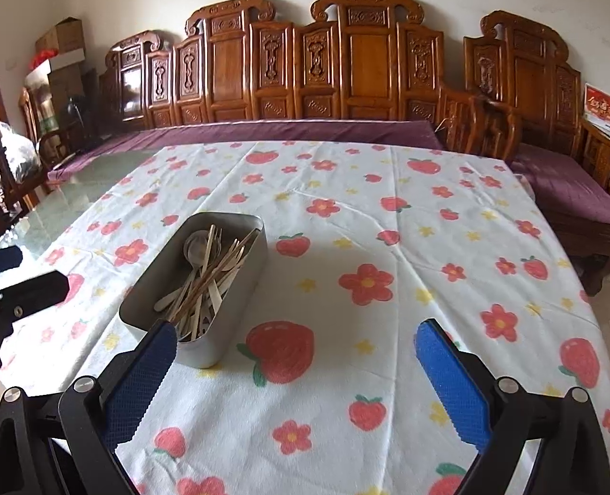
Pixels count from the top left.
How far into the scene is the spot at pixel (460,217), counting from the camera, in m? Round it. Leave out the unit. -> 0.46
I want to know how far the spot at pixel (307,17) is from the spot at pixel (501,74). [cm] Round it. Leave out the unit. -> 97
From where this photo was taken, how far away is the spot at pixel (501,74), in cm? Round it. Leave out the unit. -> 97
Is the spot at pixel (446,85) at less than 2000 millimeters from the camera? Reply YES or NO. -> YES
